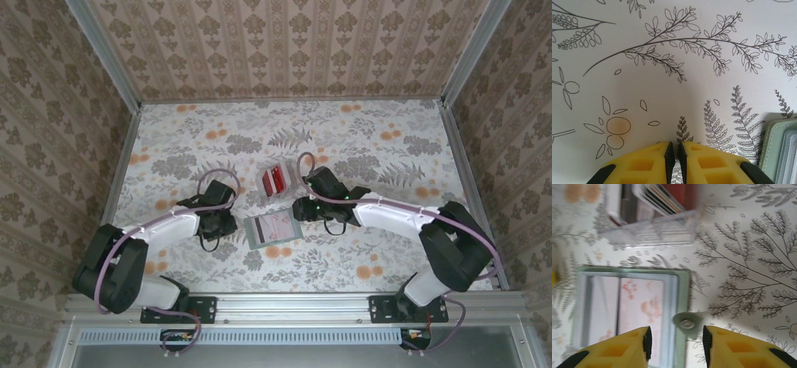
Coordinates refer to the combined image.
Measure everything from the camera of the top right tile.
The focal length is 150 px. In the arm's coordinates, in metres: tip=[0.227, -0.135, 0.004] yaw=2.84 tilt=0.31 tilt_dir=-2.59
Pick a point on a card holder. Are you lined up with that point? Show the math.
Card holder: at (778, 153)
Where the gripper would land: (678, 146)
Gap right in the image ≈ 0.071 m
Gap up in the image ≈ -0.013 m
Image right, in the arm's axes = (cos(yaw), sin(yaw)) = (cos(2.84), sin(2.84)) = (-0.955, 0.297)
Image up, in the arm's axes = (-sin(yaw), cos(yaw)) = (-0.297, -0.955)
Move = gap right × image right + gap up × image up = 0.071 × (-0.955, 0.297) + (-0.013) × (-0.297, -0.955) = (-0.064, 0.034) m
New position = tip + move = (0.227, -0.135) + (-0.064, 0.034) = (0.163, -0.101) m
Distance to move = √((-0.064)² + 0.034²) = 0.072 m
Lined up (within 0.02 m)? 0.072 ≥ 0.02, so no
